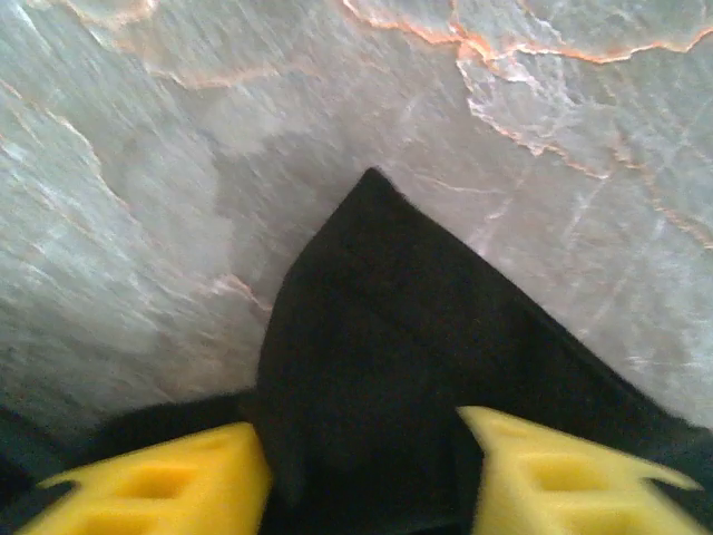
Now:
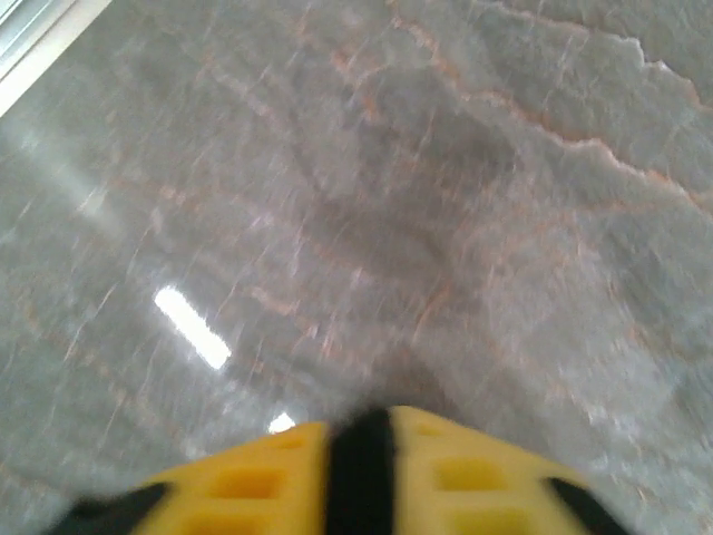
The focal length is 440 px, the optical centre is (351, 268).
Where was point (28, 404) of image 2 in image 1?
out of view
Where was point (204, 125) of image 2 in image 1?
out of view
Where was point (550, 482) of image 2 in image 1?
on the gripper
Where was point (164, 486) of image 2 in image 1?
on the gripper
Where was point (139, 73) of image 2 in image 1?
out of view
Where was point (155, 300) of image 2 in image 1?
out of view
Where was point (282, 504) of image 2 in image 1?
on the gripper
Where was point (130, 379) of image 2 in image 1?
out of view
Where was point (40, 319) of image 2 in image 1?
out of view
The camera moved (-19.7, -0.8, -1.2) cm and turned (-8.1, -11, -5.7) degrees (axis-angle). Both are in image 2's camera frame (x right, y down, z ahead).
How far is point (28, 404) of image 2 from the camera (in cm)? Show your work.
In image 1: out of view, so can't triangulate
Estimated depth ~ 14.5 cm
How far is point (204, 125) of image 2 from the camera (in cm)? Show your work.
In image 1: out of view, so can't triangulate
Estimated depth ~ 11.1 cm
